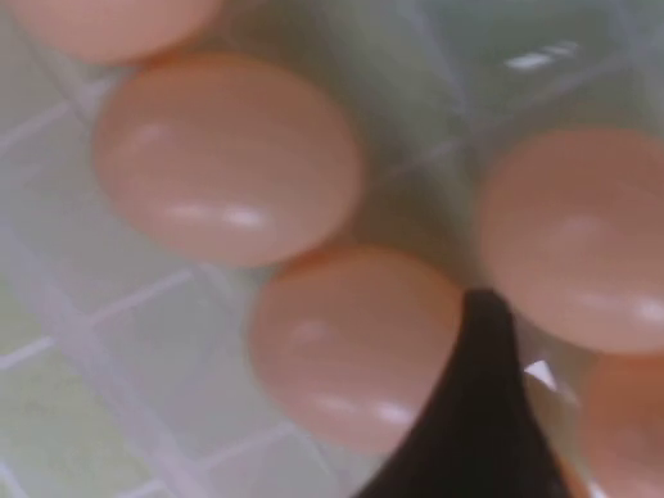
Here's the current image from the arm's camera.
0.1 m of clearance, enough for the egg seen at (226,158)? Answer in JSON. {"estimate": true}
